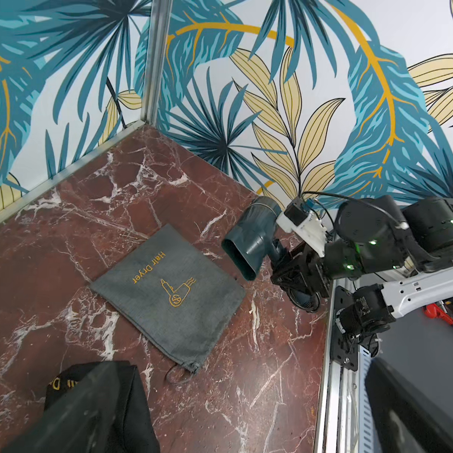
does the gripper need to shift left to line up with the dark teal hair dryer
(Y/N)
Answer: N
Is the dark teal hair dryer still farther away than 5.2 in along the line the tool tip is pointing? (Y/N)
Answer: Y
